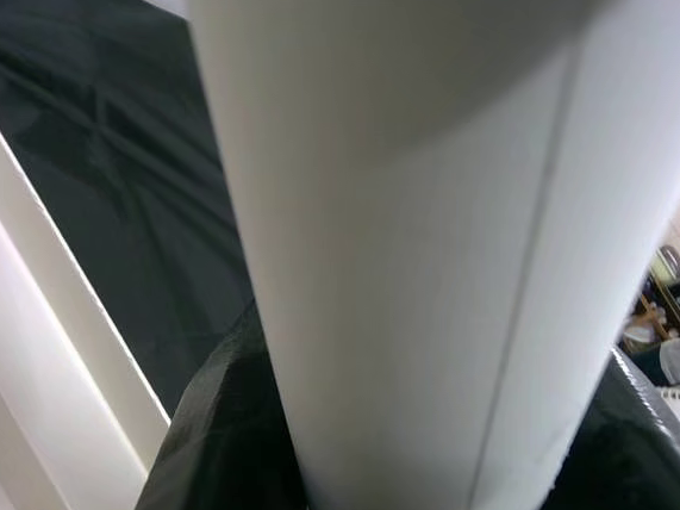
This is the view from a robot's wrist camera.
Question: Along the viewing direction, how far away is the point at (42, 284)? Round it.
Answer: 9 in

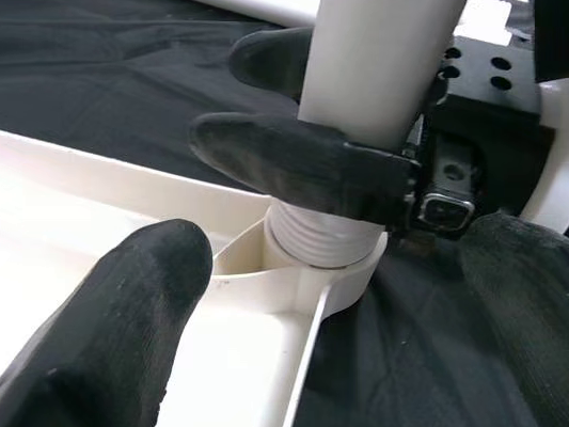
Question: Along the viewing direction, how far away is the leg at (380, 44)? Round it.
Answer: 4 in

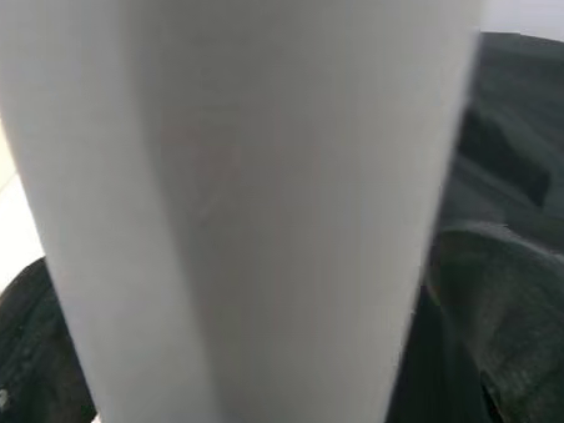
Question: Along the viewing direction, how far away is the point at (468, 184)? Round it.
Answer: 10 in

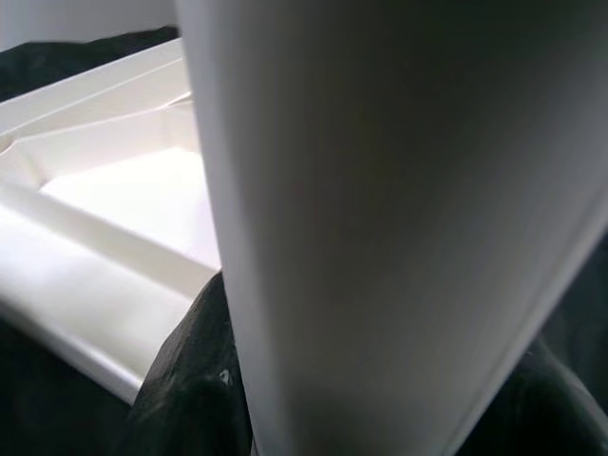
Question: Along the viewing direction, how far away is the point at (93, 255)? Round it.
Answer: 8 in

